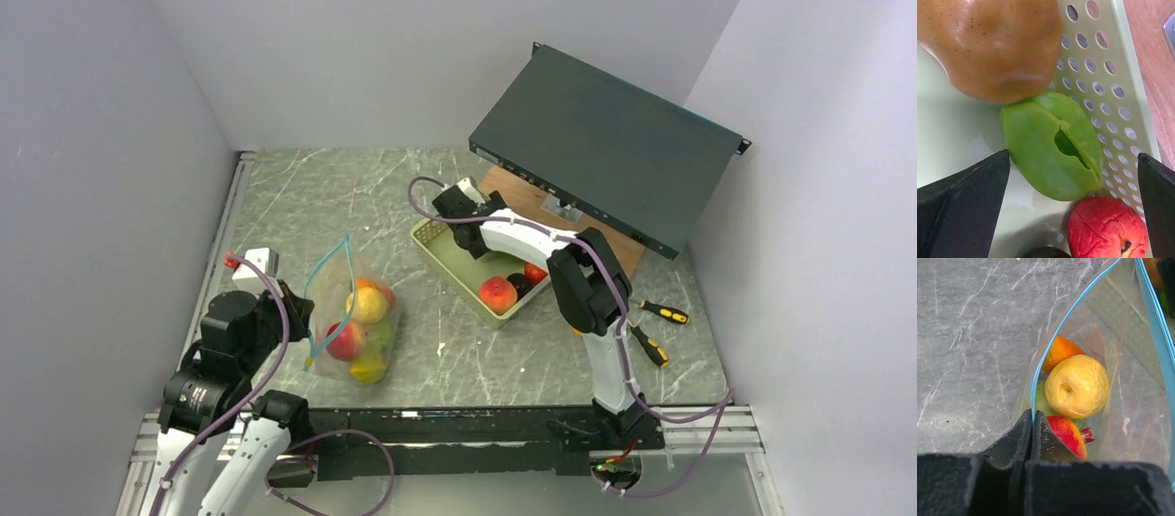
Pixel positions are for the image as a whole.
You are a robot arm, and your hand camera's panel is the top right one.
I'm trying to figure out how much farther back the spot at (x=1125, y=192) is than the brown fruit located at (x=981, y=38). Any idea?
(A) 9 centimetres
(B) 14 centimetres
=> A
In three-dimensional space, how far apart are the red fruit located at (x=1106, y=231) and the brown fruit located at (x=981, y=38)?
(A) 11 centimetres
(B) 7 centimetres
(C) 22 centimetres
(D) 15 centimetres
=> D
Pick the farther one: the spot at (x=1054, y=153) or the red fruit located at (x=1106, y=231).
(A) the spot at (x=1054, y=153)
(B) the red fruit located at (x=1106, y=231)
=> B
From where this photo was taken, how far away is the spot at (x=1115, y=149)?
(A) 10 centimetres
(B) 56 centimetres
(C) 17 centimetres
(D) 31 centimetres
=> C
